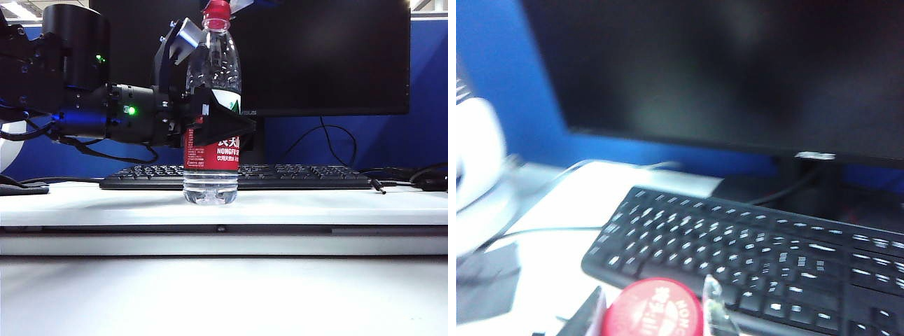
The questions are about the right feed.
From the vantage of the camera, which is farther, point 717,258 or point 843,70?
point 717,258

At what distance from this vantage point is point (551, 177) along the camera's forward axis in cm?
66.5

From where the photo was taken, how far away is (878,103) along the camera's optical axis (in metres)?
0.271

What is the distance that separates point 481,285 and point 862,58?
464mm

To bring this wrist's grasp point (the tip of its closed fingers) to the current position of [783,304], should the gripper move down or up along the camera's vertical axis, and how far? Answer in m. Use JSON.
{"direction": "down", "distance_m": 0.098}

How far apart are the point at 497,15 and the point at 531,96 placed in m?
0.142

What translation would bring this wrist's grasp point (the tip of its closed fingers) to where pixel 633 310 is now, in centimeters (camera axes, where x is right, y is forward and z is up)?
(-0.7, 0.2, -0.7)

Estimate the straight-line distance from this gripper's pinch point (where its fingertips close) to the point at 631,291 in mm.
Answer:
11

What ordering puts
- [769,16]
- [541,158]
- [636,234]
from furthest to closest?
[541,158]
[636,234]
[769,16]

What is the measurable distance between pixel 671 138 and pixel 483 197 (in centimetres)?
36.9

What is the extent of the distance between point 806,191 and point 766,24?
208 millimetres

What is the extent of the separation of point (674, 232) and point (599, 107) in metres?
0.178

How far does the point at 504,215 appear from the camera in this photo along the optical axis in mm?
524

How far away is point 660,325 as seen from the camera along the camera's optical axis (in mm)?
90

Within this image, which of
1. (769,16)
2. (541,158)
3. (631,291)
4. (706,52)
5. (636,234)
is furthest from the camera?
(541,158)

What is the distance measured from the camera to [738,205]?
0.419 m

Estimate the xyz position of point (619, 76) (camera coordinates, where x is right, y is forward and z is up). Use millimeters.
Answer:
(-70, 346, 99)

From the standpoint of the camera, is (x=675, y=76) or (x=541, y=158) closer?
(x=675, y=76)

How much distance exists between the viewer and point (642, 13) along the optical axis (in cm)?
29.8

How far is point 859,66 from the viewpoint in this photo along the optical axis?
0.261 metres

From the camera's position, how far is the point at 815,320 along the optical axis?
29.9 centimetres

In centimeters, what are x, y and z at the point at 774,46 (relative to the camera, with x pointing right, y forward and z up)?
(7.8, 27.4, 10.3)

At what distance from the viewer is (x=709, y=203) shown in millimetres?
428

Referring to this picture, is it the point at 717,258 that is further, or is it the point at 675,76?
the point at 717,258

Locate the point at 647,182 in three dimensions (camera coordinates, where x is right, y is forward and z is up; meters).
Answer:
(-0.062, 0.545, -0.027)

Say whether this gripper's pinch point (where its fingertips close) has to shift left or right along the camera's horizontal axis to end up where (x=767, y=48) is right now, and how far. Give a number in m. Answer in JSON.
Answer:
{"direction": "right", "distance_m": 0.081}
